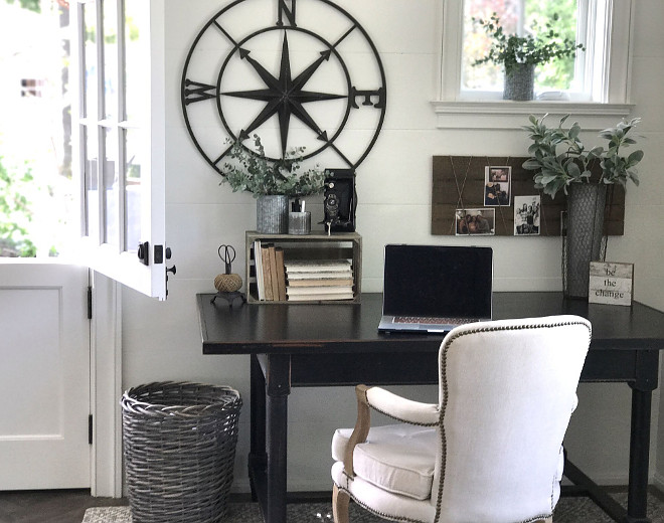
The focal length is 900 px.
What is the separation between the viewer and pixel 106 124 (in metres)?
2.99

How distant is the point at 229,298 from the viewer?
3025 millimetres

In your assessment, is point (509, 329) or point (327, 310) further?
point (327, 310)

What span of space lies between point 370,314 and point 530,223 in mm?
857

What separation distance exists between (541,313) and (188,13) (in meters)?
1.60

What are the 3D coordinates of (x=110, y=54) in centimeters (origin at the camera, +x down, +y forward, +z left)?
(-68, 296, 72)

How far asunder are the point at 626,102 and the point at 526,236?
0.62 metres

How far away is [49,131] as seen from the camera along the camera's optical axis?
5.47 metres

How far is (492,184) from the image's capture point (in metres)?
3.38

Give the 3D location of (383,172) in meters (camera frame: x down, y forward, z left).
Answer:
(-0.33, 3.35, -0.19)

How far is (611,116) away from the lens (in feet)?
11.1

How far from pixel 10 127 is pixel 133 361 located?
2771 millimetres

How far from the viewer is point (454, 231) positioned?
3381 millimetres

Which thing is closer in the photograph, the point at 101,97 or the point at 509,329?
the point at 509,329

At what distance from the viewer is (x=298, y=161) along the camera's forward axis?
3.24 m

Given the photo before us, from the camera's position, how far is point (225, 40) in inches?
126

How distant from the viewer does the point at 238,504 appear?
333 cm

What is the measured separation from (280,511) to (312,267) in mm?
838

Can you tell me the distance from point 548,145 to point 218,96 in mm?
1189

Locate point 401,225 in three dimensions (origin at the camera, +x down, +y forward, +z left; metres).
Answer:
(-0.13, 3.38, -0.26)

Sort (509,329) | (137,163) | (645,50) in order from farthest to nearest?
1. (645,50)
2. (137,163)
3. (509,329)

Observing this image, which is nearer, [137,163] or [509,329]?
[509,329]

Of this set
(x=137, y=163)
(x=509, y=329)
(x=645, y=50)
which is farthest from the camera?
(x=645, y=50)
